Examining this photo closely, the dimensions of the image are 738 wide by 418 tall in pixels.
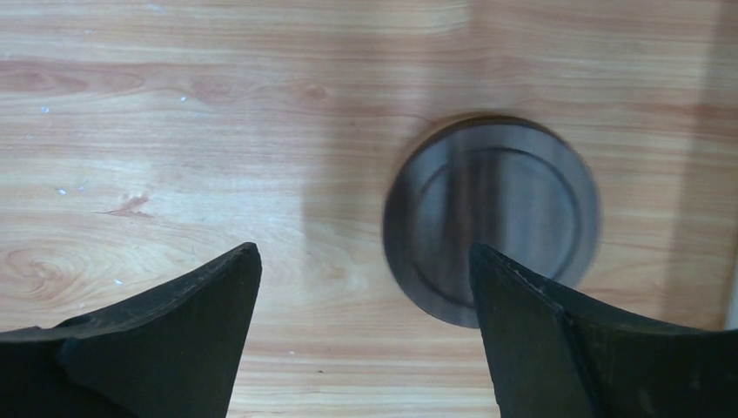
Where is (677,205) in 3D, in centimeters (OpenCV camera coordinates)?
(15.1, -0.1, 17.9)

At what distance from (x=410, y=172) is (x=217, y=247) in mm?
107

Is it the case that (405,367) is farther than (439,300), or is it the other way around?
(405,367)

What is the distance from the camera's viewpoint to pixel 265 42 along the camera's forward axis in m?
0.168

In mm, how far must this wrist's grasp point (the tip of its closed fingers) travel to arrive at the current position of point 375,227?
41

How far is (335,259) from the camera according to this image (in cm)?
19.3

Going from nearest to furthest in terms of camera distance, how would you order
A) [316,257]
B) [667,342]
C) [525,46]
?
[667,342] → [525,46] → [316,257]

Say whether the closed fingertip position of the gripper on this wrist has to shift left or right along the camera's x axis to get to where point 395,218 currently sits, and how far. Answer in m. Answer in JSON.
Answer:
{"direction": "right", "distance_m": 0.020}

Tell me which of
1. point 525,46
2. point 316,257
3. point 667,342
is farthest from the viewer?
point 316,257

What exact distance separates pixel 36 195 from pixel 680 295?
0.335 m

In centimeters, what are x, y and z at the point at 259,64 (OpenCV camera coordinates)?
(-4.8, -6.5, 17.0)

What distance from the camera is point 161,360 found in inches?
3.11

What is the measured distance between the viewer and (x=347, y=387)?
8.32 inches

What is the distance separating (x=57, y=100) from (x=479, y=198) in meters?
0.205

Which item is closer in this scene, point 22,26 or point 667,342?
point 667,342

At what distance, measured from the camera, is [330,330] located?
0.203 meters

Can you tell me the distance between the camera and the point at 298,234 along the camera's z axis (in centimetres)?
19.0

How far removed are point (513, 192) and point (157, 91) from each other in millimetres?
172

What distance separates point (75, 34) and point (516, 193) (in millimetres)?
214

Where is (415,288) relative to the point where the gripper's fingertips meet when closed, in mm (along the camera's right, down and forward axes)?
(30, 21, 29)

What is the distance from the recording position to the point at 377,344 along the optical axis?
20.4cm

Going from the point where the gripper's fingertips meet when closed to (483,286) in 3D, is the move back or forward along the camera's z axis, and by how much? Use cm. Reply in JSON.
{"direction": "back", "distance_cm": 2.1}

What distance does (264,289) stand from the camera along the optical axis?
19.8cm

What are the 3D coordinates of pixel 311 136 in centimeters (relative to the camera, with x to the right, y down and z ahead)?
(-2.5, -3.4, 17.8)

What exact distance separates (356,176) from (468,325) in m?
0.091

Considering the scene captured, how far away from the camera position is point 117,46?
0.171 m

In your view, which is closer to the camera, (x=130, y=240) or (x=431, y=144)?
(x=431, y=144)
